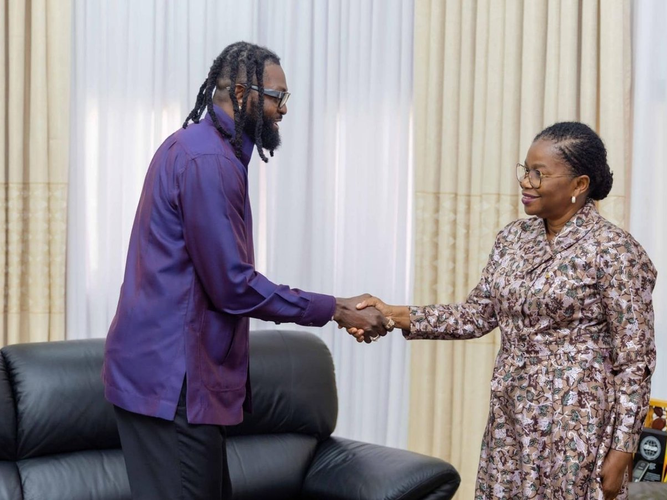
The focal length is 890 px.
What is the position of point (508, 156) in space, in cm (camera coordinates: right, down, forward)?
(72, -39, 363)

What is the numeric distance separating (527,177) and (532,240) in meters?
0.16

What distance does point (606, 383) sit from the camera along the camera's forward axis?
2.02 m

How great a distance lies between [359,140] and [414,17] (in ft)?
2.09

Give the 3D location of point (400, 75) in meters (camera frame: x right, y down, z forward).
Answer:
(0.31, -0.80, 4.05)

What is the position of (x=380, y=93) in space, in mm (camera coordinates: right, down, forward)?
(218, -726, 4115)

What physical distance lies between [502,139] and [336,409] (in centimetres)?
131

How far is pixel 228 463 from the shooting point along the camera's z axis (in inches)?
121

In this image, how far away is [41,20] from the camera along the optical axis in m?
3.90

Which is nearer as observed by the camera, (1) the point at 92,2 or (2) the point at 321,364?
(2) the point at 321,364

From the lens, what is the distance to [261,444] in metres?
3.13

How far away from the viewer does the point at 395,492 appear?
2.82 meters

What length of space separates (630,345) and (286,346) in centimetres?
153

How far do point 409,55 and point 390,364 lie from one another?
1.42 m

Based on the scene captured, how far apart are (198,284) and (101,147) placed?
92.7 inches

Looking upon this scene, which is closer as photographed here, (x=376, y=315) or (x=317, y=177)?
(x=376, y=315)

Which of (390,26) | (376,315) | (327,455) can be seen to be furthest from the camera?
(390,26)

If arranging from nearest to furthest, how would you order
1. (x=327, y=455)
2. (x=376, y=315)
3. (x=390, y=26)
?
(x=376, y=315) < (x=327, y=455) < (x=390, y=26)

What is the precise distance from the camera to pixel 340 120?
4206mm

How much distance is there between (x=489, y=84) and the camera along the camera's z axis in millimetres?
3645

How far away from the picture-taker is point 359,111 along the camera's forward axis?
4.16m

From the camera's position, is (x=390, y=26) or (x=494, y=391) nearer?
(x=494, y=391)

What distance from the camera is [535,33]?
3.53m
